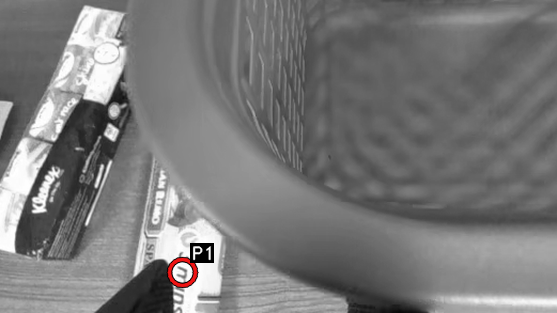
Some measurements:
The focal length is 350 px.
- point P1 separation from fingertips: 23 centimeters
